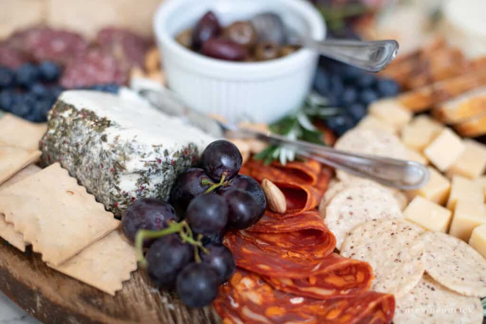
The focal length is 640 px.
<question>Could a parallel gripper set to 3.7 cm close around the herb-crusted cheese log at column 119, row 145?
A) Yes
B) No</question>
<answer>B</answer>
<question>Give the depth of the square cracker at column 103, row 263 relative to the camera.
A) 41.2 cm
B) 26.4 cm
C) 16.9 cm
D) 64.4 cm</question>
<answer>B</answer>
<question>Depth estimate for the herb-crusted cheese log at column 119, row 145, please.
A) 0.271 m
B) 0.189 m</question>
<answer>A</answer>
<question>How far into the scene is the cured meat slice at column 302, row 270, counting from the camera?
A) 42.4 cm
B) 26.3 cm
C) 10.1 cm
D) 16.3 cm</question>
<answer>B</answer>
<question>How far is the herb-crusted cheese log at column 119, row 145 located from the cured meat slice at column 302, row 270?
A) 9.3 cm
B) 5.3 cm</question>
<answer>A</answer>
